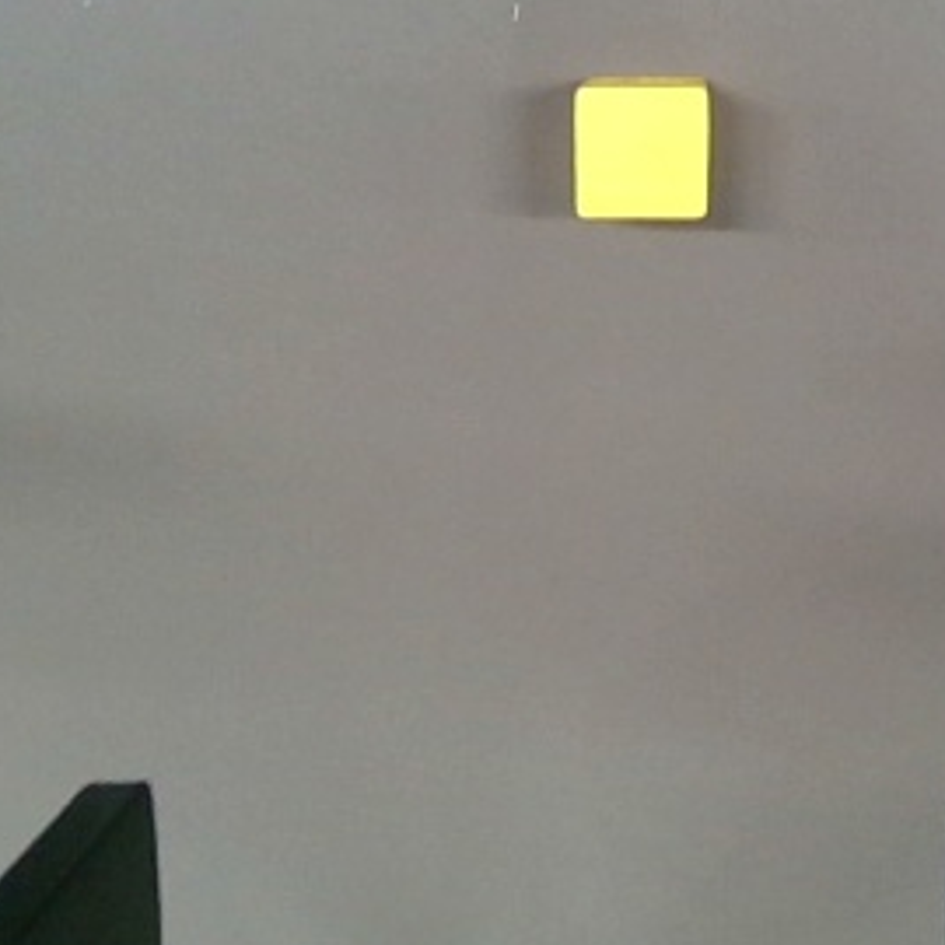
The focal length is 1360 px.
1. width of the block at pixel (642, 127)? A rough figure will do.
roughly 5 centimeters
